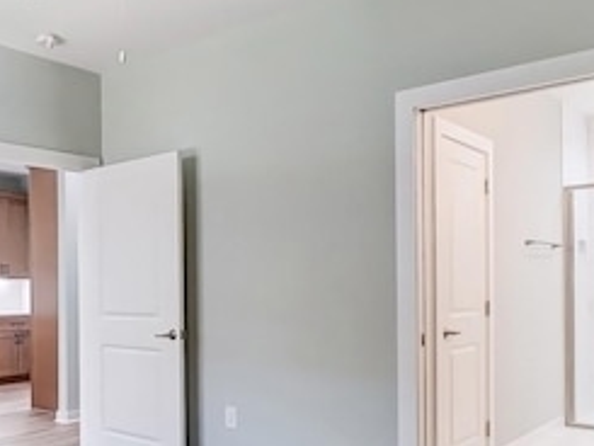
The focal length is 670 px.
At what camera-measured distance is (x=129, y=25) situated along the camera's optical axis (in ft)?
12.9

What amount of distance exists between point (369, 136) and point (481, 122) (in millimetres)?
1346

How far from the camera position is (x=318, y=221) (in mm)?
3700

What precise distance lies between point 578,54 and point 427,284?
1174 millimetres

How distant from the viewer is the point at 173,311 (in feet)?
13.1

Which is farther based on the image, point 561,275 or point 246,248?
point 561,275

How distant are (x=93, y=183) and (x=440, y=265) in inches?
90.4

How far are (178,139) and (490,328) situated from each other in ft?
7.68

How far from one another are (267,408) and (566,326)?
11.3ft

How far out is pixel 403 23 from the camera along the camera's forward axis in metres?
3.53

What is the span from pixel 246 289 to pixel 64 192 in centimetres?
278

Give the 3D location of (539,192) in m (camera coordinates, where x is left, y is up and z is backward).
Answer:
(-1.83, 0.20, -5.79)

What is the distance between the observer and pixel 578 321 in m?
6.26

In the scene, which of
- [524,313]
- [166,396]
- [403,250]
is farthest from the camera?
[524,313]

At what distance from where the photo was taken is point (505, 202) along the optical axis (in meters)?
5.04

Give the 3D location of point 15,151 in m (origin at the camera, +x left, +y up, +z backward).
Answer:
(1.80, 0.46, -4.09)

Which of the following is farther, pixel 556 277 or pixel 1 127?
pixel 556 277

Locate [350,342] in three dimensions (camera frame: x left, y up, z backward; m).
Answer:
(-0.25, -0.63, -3.55)

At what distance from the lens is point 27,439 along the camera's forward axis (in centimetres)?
486

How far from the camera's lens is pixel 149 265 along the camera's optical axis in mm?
4143

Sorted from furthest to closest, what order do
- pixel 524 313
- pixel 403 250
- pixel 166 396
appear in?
pixel 524 313, pixel 166 396, pixel 403 250

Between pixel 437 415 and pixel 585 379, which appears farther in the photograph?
pixel 585 379

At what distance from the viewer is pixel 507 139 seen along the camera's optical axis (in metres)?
5.15
